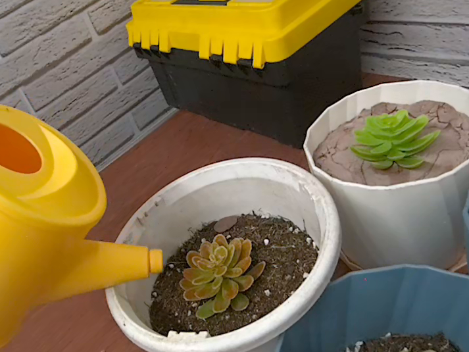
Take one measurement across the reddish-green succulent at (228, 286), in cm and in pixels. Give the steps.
Actual span ≈ 6.0 cm
Edges: (201, 245), (243, 309)
Apparent span = sqrt((243 - 201)^2 + (309 - 245)^2) = 77 px
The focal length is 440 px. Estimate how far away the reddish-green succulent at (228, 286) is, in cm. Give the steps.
Depth = focal length * actual span / apparent span = 440 * 6.0 / 77 = 34.3 cm
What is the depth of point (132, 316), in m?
0.294
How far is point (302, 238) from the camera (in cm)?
33.8
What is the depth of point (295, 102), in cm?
56.3
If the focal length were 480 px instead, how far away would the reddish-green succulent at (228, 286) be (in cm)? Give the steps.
Depth = focal length * actual span / apparent span = 480 * 6.0 / 77 = 37.4 cm
